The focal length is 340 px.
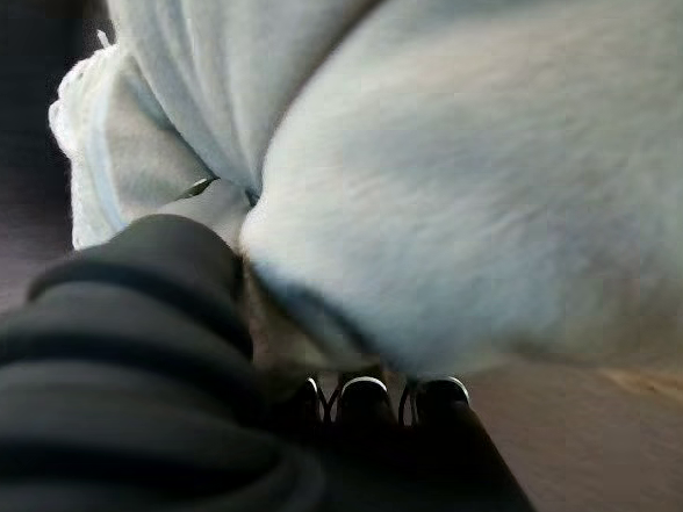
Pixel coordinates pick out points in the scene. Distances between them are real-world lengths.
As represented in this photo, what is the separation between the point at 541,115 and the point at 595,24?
0.041 ft

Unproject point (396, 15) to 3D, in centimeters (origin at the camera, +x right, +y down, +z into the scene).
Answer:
(0.9, -3.9, 5.8)

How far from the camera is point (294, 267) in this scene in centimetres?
7.2

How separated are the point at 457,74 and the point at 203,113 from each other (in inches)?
2.35

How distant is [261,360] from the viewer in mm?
80

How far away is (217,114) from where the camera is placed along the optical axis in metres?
0.082

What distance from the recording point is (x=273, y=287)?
0.075 meters

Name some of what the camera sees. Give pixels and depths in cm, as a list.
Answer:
- cushion [471,178]: 5.7 cm

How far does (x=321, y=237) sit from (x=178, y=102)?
5.4 cm

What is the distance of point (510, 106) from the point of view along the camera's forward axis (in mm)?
53

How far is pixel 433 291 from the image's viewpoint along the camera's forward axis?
0.063 meters

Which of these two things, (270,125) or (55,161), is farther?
(55,161)

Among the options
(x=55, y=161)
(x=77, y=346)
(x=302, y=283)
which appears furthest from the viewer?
(x=55, y=161)

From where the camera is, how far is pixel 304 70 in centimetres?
6.8

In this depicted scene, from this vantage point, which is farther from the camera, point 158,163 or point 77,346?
point 158,163

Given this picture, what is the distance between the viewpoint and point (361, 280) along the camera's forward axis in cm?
6.7

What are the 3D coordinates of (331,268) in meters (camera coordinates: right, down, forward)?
(-0.002, 0.003, 0.069)
